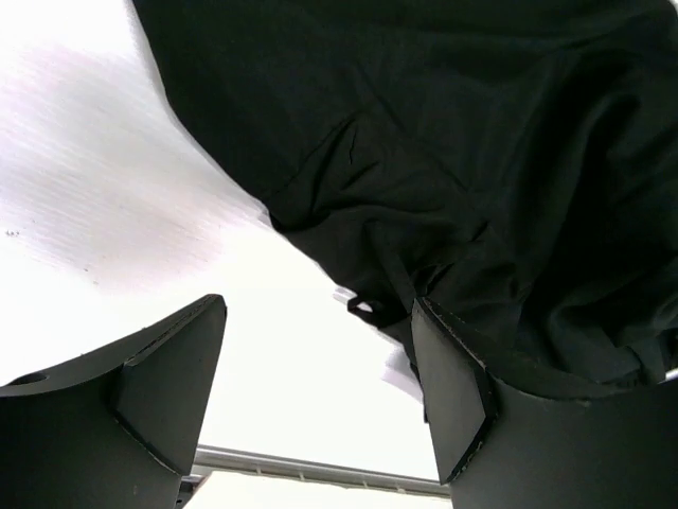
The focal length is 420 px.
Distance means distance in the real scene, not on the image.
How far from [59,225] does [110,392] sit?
0.174 meters

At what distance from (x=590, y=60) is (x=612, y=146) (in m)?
0.054

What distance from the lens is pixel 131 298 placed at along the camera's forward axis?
249mm

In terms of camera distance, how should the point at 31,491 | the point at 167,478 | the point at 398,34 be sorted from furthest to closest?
the point at 398,34 → the point at 167,478 → the point at 31,491

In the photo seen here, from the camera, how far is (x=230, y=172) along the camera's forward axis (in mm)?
221

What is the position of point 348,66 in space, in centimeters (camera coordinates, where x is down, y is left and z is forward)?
(-9.7, -0.9, 20.8)

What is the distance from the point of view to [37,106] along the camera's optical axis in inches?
7.13

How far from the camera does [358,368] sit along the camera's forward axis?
347 millimetres

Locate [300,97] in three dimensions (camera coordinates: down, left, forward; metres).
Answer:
(-0.082, 0.016, 0.210)

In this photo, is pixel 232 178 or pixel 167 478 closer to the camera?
pixel 167 478

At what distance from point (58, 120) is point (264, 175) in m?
0.097

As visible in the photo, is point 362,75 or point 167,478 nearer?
point 167,478

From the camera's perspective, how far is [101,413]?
0.239ft

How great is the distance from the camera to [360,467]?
44.4 cm

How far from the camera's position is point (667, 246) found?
0.893 feet

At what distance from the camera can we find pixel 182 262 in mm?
245

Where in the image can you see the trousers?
(445, 148)

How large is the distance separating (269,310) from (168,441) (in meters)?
0.183
